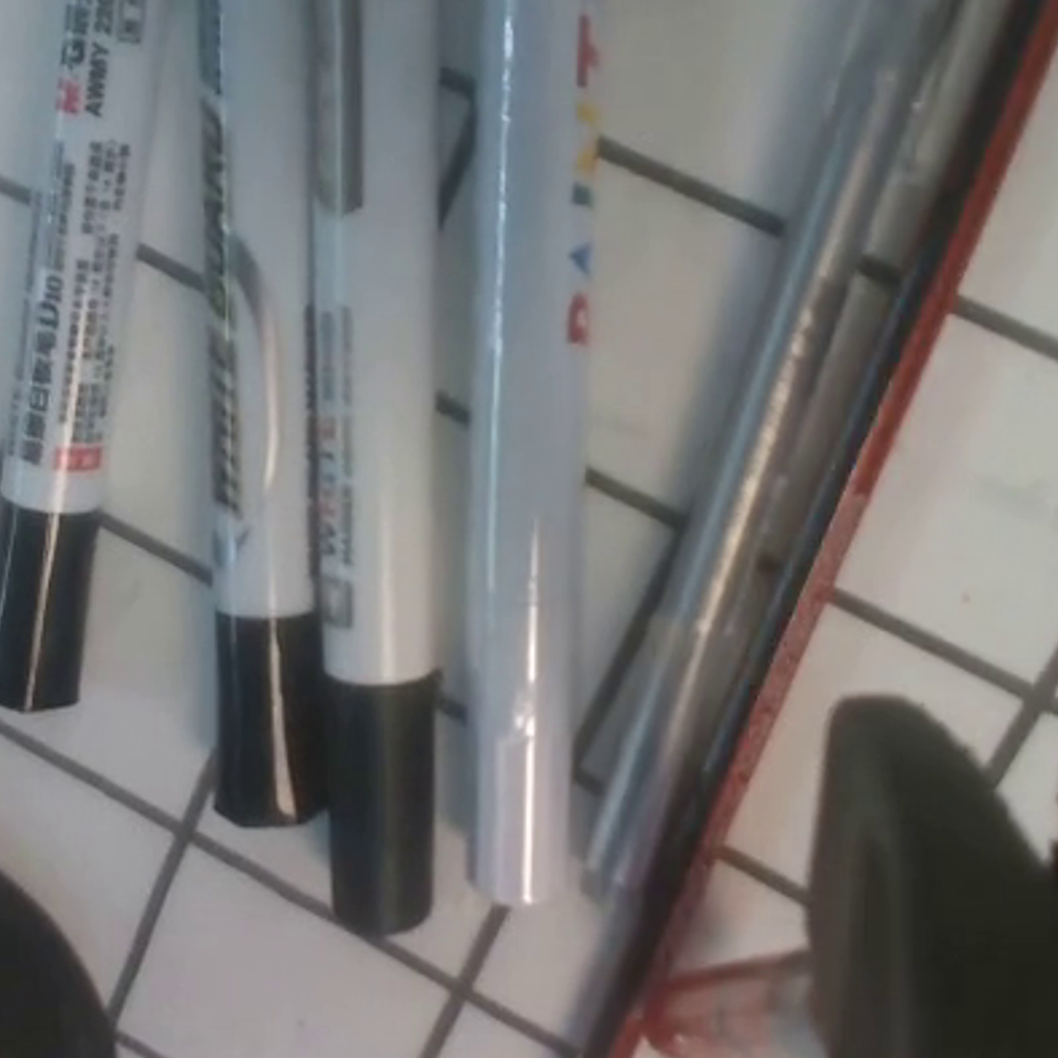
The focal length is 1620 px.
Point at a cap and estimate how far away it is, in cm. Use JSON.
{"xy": [44, 551], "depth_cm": 23.4}
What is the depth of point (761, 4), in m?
0.201
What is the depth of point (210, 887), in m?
0.253
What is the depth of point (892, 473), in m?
0.207
